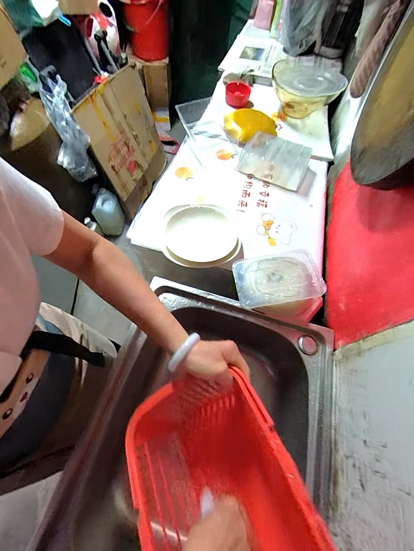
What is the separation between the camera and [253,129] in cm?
81.6

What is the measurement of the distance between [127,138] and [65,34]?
0.445 m

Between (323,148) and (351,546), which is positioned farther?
(323,148)

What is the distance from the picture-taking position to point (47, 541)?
1.060ft

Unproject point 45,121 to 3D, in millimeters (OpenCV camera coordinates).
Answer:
(-708, -677, 994)

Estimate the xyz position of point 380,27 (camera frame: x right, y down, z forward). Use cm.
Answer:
(43.1, -61.6, 56.3)

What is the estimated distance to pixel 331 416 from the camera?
0.387m

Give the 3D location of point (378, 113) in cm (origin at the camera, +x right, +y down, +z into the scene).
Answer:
(31.3, -29.6, 41.3)

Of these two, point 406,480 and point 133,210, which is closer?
point 406,480

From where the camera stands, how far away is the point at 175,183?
678 millimetres

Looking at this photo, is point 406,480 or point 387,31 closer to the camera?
point 406,480

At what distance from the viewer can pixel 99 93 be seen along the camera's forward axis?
1158 millimetres

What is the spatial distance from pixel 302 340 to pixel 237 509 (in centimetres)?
28.8

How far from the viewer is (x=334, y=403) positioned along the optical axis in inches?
15.45

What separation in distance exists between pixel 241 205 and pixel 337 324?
38.5cm

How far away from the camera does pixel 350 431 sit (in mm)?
335

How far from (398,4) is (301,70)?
0.325 metres

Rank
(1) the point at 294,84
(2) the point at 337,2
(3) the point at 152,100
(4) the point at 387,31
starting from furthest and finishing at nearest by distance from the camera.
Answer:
(3) the point at 152,100 > (2) the point at 337,2 > (1) the point at 294,84 > (4) the point at 387,31

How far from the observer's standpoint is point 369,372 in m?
0.336

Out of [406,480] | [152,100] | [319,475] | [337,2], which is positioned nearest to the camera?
[406,480]

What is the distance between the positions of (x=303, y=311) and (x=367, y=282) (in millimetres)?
122

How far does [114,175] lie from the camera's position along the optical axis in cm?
125.8

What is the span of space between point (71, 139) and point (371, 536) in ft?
4.689
